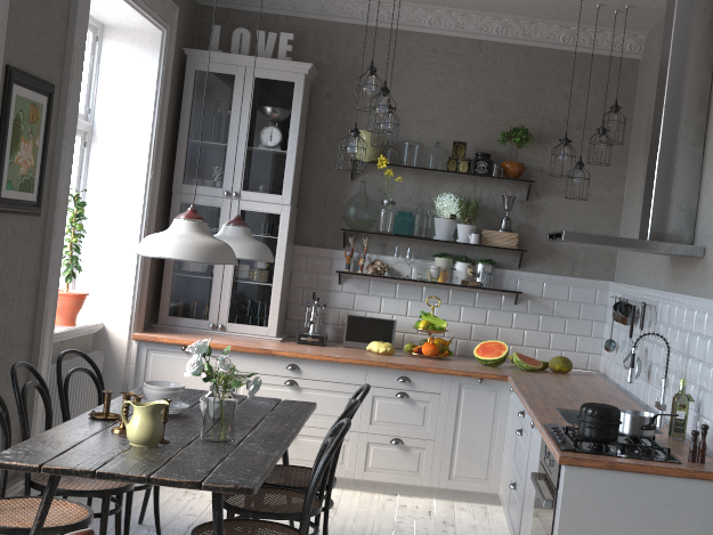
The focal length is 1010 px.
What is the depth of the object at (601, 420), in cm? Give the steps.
Endpoints: (577, 422), (620, 422)
Physical size ≈ 17.9 cm
Apparent size = 620 - 577 = 43 px
Depth = focal length * physical size / apparent size = 1010 * 17.9 / 43 = 420.4 cm
